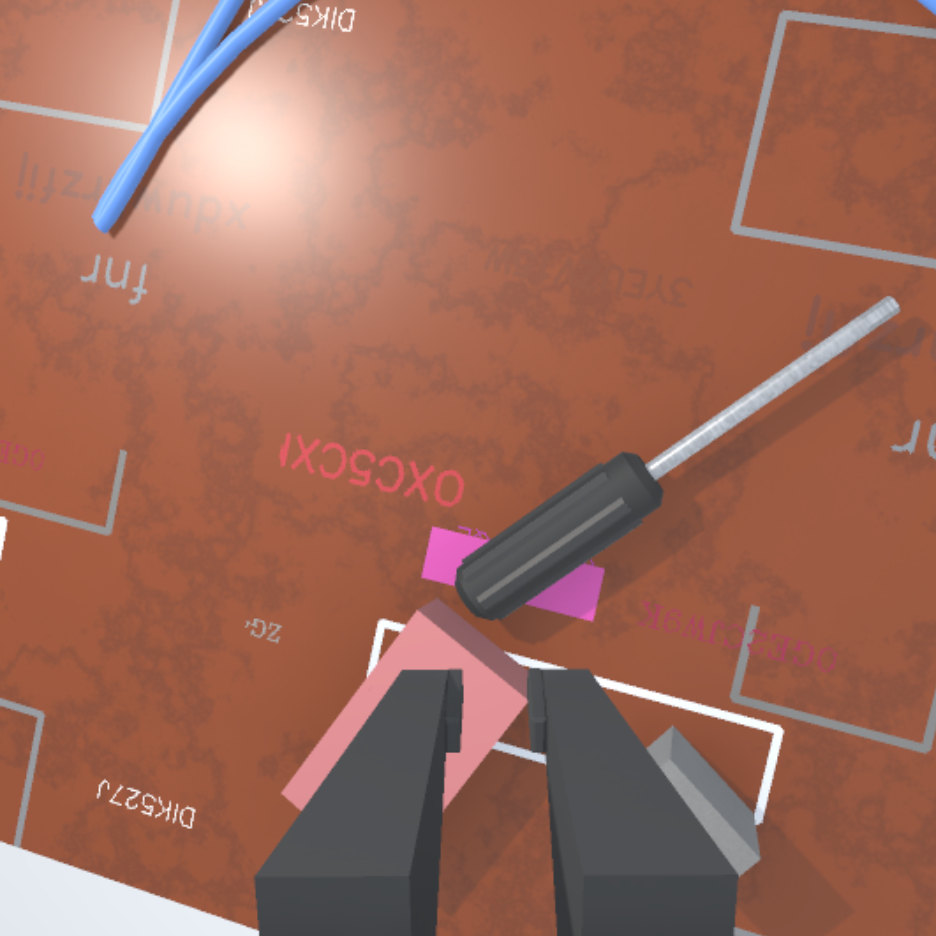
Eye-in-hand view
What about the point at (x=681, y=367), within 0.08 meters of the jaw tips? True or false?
False.
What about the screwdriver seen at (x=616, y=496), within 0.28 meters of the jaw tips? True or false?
True.
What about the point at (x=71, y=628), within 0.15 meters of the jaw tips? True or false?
False.
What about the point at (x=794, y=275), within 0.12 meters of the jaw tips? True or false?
False.
